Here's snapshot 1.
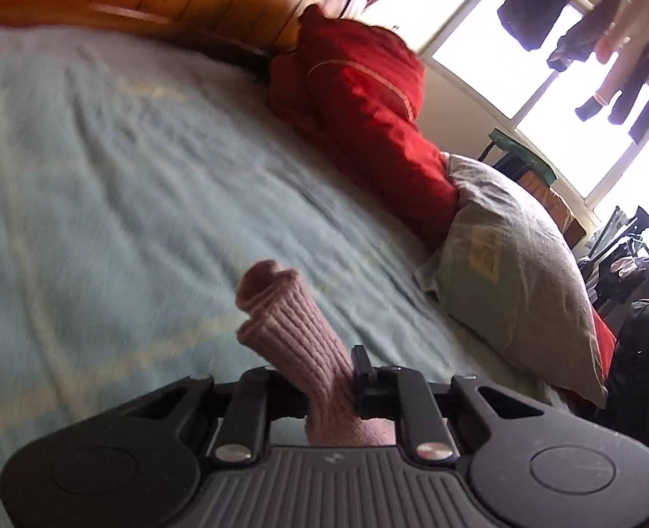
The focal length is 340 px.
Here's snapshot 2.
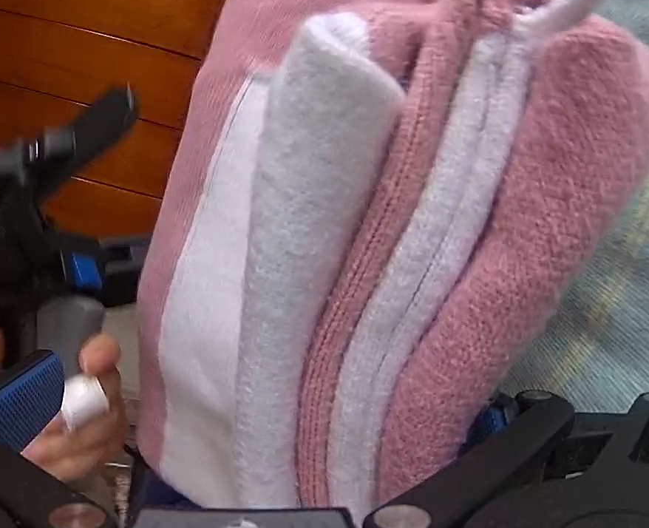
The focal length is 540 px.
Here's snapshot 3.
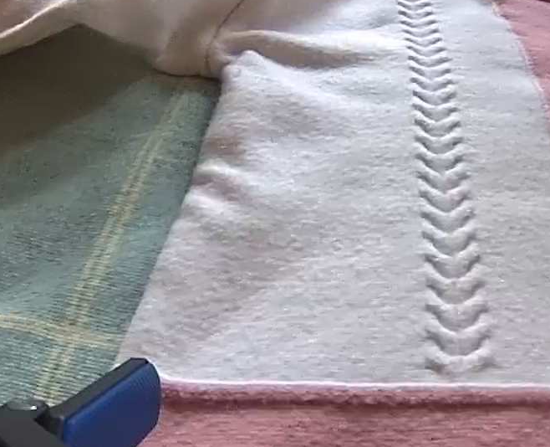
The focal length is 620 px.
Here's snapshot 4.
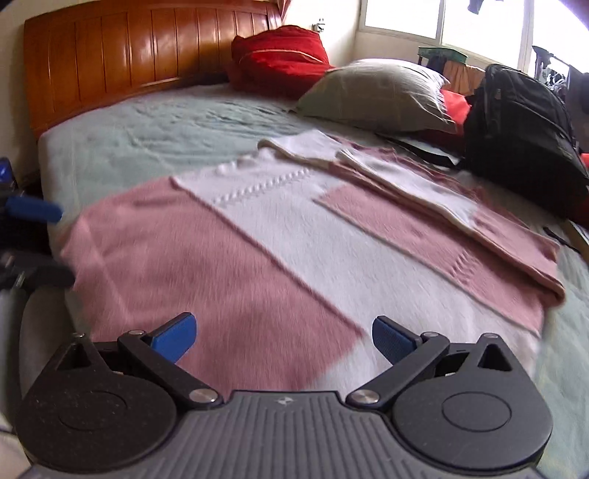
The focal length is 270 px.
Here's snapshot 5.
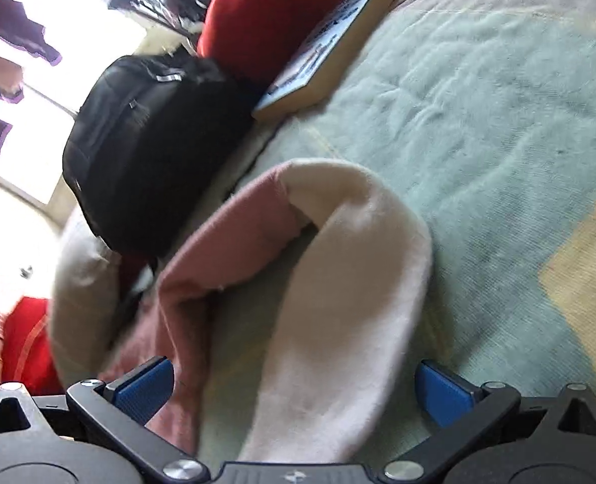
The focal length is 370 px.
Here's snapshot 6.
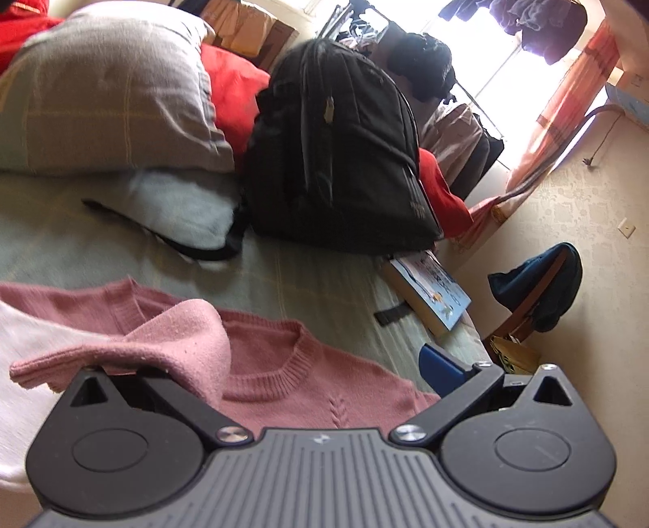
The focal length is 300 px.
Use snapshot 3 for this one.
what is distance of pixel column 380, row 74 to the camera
The depth is 280 millimeters.
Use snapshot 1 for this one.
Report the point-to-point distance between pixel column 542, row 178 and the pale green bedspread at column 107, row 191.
Best guess: 1757 millimeters.
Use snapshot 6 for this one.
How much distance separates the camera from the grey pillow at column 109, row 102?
It's roughly 265 millimeters from the lens.
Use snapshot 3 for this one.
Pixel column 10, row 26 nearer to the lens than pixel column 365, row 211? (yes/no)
no
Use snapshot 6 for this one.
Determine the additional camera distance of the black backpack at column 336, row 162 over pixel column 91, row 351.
by 284 millimeters
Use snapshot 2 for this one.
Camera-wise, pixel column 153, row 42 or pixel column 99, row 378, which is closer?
It's pixel column 99, row 378.
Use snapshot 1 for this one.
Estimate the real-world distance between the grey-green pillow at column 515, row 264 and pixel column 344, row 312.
Close to 355 millimeters.
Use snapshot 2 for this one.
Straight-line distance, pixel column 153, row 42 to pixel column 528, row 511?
roughly 899 millimeters
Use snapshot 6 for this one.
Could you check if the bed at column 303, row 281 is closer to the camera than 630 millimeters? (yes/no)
yes
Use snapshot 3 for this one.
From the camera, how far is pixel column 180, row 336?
183 millimeters.
